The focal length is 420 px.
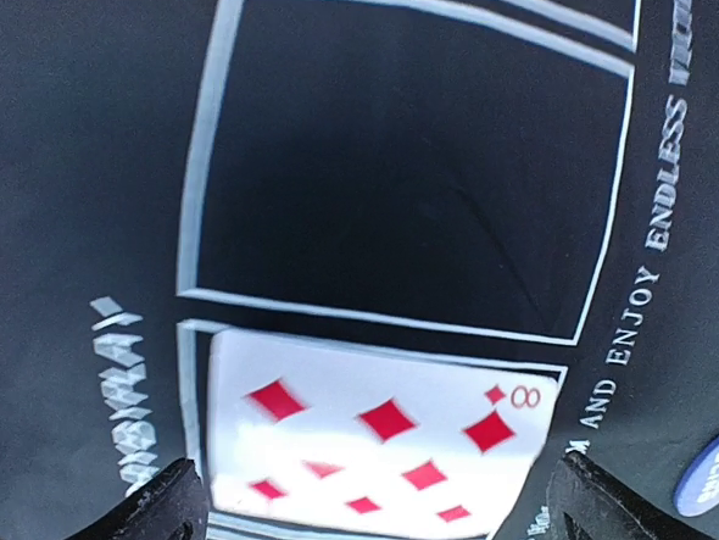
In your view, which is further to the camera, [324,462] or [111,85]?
[324,462]

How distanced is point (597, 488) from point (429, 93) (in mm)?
91

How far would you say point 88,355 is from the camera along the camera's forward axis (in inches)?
3.60

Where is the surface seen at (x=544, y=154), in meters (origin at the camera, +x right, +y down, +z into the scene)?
(0.040, -0.025, 0.082)

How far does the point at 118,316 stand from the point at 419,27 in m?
0.094

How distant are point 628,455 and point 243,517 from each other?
0.399 ft

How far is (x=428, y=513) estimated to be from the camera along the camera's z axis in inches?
4.13

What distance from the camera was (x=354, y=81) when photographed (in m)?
0.078

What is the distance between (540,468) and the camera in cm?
10.3

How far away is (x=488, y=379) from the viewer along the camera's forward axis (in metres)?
0.093

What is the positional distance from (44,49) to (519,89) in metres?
0.113

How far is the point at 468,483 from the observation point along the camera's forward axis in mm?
102

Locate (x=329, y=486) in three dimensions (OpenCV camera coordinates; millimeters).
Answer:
(-8, 58, 101)

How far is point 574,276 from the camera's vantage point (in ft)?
0.291

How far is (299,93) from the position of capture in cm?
7.8

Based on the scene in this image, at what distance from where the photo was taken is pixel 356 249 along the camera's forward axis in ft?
0.282

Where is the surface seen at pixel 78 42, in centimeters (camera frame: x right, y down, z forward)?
(-6.6, -5.3, 7.2)

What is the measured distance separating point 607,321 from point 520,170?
0.046m

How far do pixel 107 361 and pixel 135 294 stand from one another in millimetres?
22

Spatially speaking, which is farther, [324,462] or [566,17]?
[324,462]
